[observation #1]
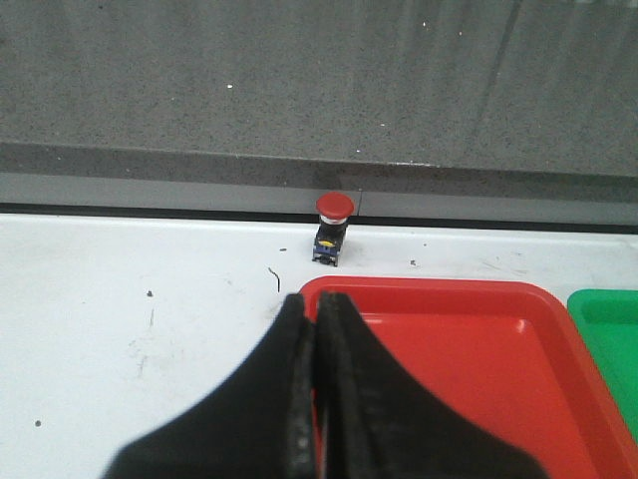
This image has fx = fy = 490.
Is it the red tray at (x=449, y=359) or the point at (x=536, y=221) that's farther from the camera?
the point at (x=536, y=221)
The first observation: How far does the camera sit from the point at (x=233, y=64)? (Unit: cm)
68.4 centimetres
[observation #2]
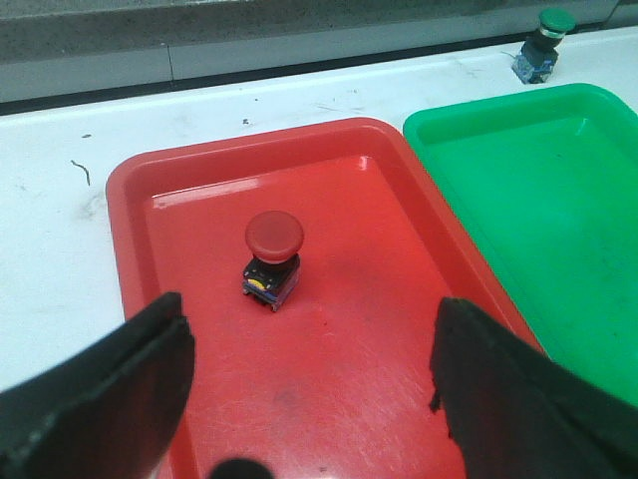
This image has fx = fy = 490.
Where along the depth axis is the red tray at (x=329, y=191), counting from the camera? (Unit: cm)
44.3 centimetres
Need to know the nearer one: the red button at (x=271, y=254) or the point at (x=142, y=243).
the red button at (x=271, y=254)
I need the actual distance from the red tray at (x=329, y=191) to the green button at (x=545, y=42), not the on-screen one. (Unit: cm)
31.6 centimetres
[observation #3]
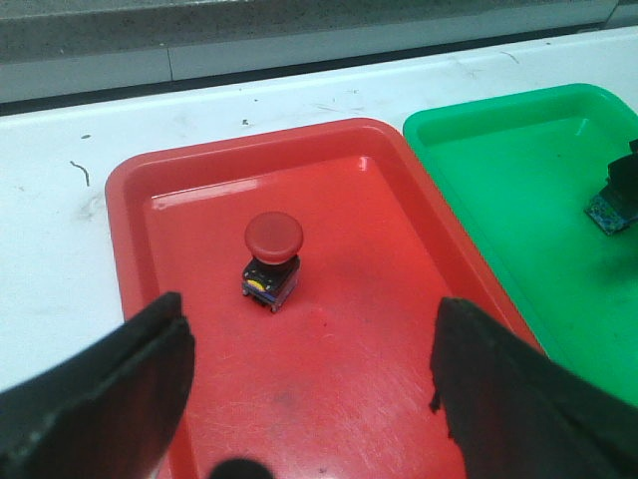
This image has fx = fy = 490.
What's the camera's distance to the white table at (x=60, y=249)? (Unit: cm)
37.9 centimetres
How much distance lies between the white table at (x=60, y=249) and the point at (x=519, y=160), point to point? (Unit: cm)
42.6 centimetres
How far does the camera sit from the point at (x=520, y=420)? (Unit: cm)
7.8 centimetres
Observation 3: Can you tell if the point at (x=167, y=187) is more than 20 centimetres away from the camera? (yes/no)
yes
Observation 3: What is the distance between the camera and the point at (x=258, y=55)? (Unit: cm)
51.5 centimetres
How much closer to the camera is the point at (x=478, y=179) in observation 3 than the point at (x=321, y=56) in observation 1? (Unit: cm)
25.8 centimetres
